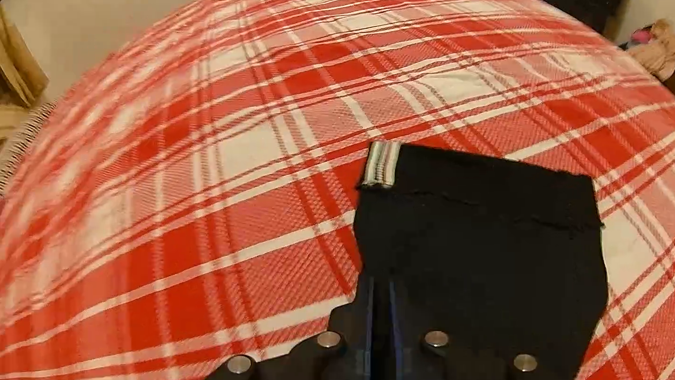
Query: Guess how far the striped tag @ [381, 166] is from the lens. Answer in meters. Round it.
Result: 0.16 meters
